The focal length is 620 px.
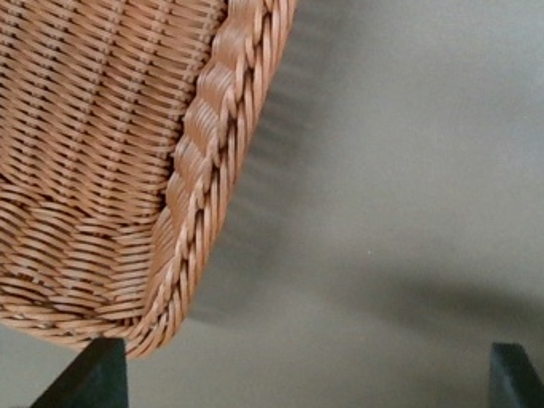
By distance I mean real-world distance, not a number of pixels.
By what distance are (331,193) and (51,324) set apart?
143 millimetres

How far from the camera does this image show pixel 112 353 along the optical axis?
0.153 metres

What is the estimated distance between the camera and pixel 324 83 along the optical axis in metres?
0.299

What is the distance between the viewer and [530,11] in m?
0.271

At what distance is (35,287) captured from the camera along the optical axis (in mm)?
309

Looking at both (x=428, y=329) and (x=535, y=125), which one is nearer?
(x=535, y=125)

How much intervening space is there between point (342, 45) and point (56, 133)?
151 millimetres

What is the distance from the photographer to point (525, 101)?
0.286m

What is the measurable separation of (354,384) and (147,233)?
143 millimetres

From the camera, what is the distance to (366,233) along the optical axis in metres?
0.323

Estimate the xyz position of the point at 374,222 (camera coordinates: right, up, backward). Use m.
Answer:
(0.054, -0.009, -0.320)

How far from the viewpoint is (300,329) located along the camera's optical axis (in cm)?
34.9

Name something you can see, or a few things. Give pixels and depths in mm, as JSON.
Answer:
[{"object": "reddish-brown woven wicker basket", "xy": [224, 96], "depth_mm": 244}]

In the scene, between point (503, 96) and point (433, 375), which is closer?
point (503, 96)

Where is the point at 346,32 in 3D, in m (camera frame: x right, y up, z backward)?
(0.036, 0.082, -0.289)

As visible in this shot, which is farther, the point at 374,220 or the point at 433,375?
the point at 433,375

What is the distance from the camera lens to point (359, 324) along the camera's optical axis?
13.48 inches

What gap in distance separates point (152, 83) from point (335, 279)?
0.455 ft
